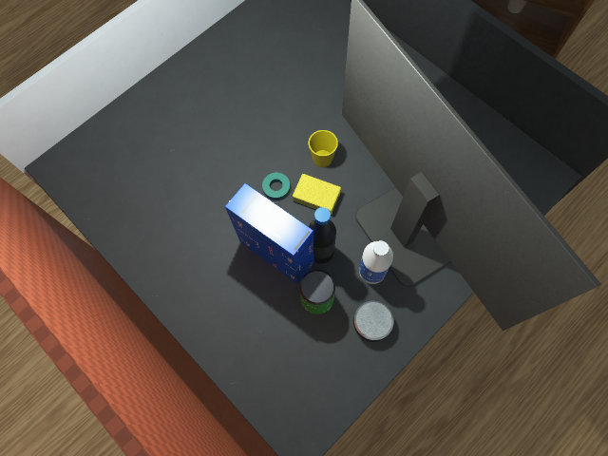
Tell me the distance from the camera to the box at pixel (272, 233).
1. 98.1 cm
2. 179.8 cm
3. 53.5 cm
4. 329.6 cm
1
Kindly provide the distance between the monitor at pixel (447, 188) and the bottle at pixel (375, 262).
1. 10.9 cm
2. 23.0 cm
2
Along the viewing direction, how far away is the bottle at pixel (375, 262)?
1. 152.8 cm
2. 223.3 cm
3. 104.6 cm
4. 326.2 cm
3
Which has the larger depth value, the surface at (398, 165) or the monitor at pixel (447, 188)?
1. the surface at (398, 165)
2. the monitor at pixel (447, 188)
1
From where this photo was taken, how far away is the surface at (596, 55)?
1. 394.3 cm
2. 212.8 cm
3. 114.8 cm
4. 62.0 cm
2
